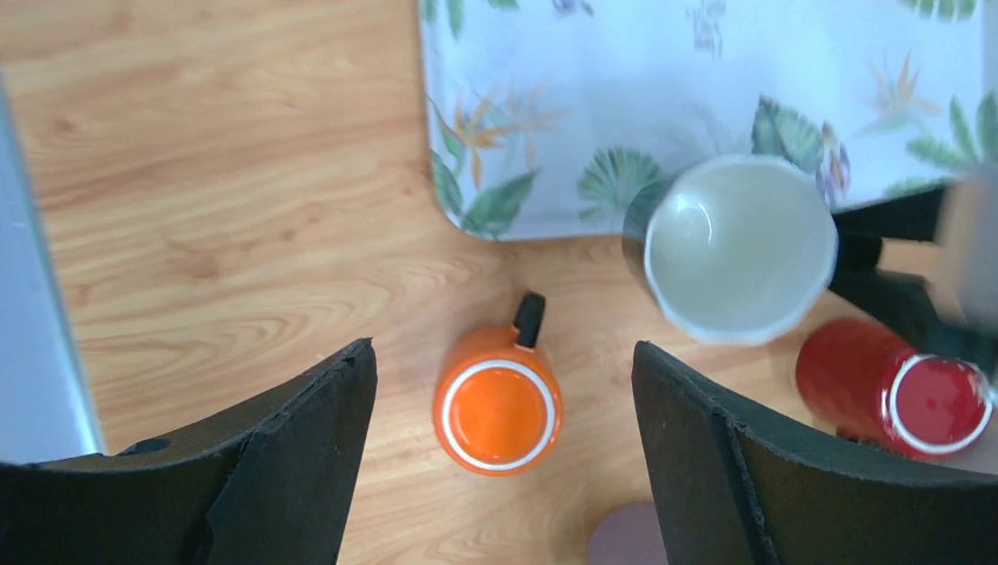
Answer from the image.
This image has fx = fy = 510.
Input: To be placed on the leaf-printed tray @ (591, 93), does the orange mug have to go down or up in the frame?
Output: up
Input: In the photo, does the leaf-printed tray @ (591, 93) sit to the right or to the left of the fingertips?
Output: right
